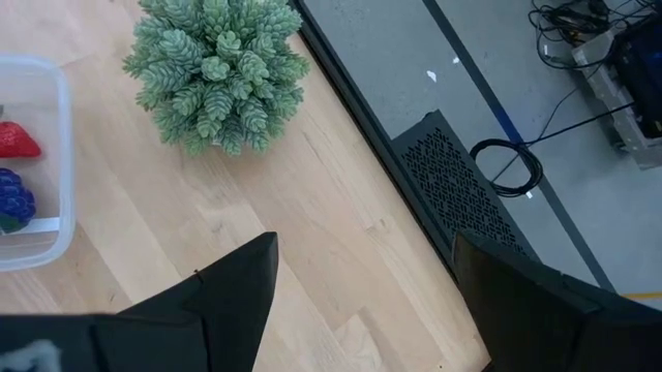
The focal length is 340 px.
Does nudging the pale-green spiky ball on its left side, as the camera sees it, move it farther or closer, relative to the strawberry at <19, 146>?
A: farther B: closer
A
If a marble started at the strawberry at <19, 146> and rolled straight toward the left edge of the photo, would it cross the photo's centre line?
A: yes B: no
B
